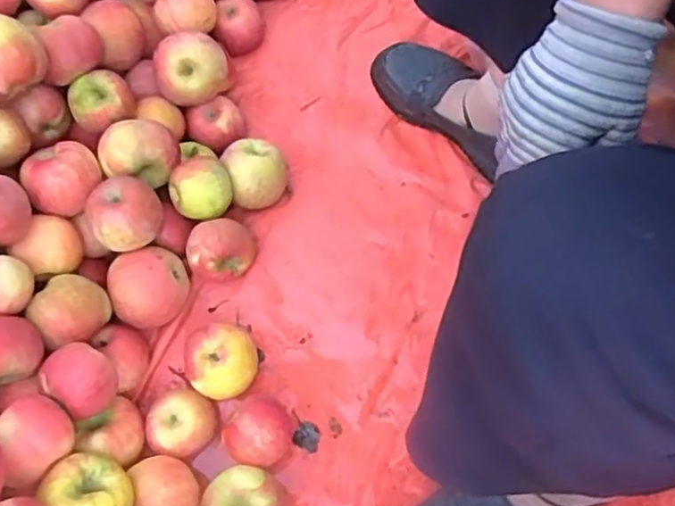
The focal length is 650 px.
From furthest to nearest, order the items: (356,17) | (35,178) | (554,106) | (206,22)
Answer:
(356,17) > (206,22) > (35,178) > (554,106)

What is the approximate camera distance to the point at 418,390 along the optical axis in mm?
648

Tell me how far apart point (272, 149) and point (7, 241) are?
0.914 feet

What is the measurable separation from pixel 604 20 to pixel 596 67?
0.085ft

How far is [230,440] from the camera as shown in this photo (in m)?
0.594

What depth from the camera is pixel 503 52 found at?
24.18 inches

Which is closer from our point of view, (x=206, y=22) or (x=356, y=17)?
(x=206, y=22)

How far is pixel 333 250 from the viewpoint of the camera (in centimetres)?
70.9

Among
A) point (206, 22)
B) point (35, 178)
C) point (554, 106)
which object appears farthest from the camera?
point (206, 22)

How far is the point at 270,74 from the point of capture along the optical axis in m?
0.801

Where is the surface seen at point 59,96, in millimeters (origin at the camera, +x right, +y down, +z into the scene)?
(-290, -163, 671)

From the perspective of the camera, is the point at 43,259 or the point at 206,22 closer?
the point at 43,259

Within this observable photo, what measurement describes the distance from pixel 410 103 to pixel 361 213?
5.43 inches

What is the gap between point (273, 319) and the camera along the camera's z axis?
68.6 centimetres

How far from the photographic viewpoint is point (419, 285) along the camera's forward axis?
68.7 cm

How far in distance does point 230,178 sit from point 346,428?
0.279 meters

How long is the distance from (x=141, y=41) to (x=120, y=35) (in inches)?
0.99

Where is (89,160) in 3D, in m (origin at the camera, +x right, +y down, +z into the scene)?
(-0.245, -0.092, 0.637)

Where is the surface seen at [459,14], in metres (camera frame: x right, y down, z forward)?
(0.114, -0.224, 0.616)

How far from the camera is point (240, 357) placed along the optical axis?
2.025 feet

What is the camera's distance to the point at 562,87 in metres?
0.388

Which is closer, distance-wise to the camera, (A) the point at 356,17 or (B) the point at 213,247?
(B) the point at 213,247

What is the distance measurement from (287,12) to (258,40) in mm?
70
